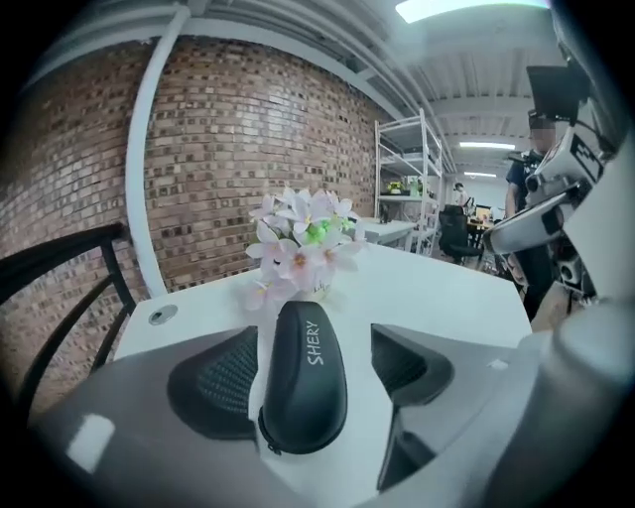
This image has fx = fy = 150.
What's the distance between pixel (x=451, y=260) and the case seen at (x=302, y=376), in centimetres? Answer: around 262.1 centimeters
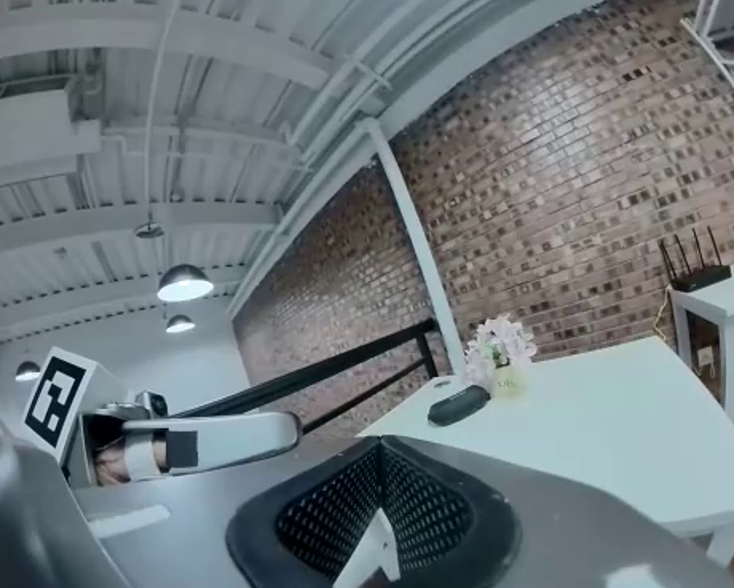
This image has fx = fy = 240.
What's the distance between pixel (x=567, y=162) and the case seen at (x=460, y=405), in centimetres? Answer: around 131.8 centimeters
